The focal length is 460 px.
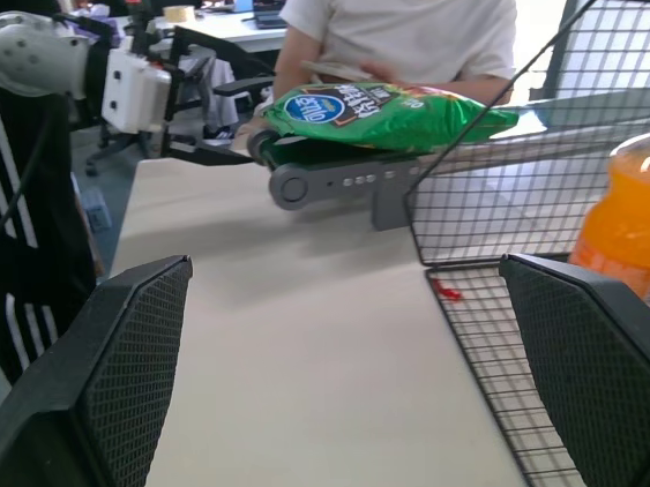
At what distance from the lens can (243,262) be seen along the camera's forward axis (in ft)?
1.27

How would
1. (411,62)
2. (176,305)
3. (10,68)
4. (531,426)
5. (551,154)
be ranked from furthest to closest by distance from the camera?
(411,62)
(551,154)
(10,68)
(531,426)
(176,305)

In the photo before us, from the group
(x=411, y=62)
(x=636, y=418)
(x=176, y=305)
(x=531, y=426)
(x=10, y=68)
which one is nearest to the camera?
(x=636, y=418)

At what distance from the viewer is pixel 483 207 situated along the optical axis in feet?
1.48

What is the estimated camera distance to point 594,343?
0.232 ft

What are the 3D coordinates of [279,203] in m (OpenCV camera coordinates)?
(-0.038, -0.033, 0.383)

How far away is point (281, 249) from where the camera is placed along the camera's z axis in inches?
15.87

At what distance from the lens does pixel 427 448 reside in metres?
0.24

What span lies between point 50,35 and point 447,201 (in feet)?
1.21

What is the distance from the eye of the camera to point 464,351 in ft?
0.98

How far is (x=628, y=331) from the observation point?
66mm

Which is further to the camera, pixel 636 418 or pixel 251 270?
pixel 251 270

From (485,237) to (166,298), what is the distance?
36.9 cm

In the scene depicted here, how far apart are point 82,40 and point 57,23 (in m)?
0.03

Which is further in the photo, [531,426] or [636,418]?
[531,426]

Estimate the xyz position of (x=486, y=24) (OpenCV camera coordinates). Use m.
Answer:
(0.308, -0.417, 0.875)

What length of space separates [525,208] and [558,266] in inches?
15.72

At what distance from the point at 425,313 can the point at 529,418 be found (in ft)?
0.32

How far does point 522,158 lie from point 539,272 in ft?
1.36

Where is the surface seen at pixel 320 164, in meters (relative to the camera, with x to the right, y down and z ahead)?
(-0.004, -0.068, 0.394)

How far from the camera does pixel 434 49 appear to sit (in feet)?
2.88

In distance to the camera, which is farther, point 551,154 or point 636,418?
point 551,154

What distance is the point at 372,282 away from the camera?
362 mm
